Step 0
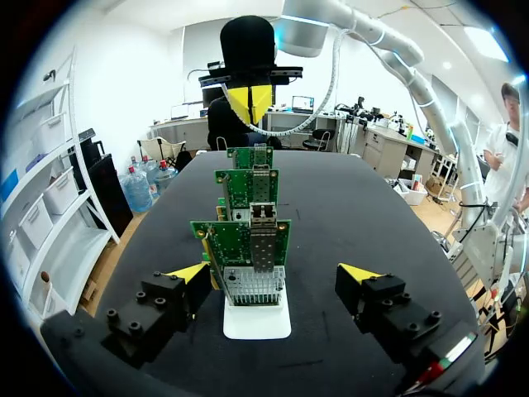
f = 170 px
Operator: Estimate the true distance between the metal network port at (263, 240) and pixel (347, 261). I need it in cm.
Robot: 21.8 cm
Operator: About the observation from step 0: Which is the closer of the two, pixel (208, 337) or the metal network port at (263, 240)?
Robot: the metal network port at (263, 240)
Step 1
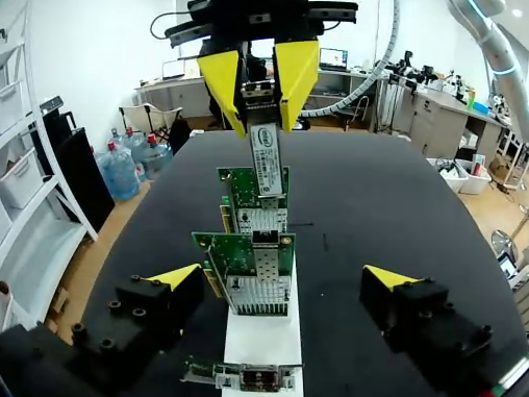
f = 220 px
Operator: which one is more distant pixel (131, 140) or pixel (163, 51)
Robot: pixel (163, 51)
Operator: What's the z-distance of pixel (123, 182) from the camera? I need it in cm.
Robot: 152.3 cm
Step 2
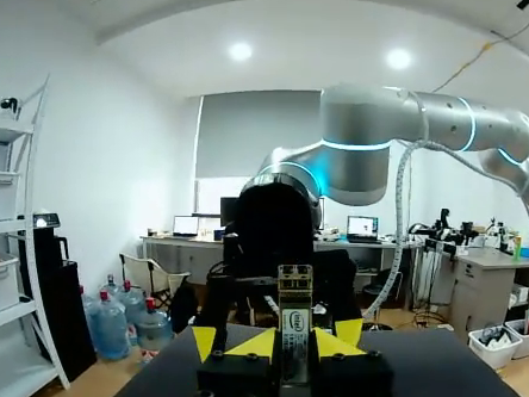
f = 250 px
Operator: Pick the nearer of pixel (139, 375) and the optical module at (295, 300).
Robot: the optical module at (295, 300)
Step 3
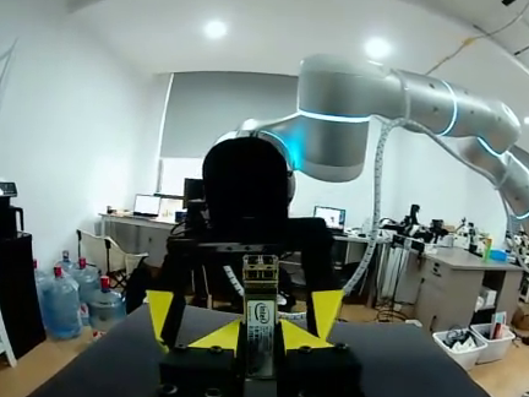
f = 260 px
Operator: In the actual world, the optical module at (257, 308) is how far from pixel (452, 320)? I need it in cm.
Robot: 208.7 cm
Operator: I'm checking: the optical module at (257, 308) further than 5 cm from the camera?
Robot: yes
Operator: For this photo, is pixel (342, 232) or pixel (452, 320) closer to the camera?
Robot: pixel (452, 320)
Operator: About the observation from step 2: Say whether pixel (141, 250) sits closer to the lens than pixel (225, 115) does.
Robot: yes
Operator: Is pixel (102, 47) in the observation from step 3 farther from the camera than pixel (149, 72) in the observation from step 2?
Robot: no
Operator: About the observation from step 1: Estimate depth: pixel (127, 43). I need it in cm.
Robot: 167.1 cm
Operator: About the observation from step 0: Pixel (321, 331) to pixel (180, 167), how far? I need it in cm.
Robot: 229.3 cm
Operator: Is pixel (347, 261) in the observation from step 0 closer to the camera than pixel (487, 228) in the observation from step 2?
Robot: yes
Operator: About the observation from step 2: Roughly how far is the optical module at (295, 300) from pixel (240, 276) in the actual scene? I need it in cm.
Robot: 13.3 cm
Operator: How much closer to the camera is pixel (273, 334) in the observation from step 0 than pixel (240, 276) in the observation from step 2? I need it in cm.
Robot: 6.5 cm
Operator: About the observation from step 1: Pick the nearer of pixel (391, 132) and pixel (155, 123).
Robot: pixel (155, 123)
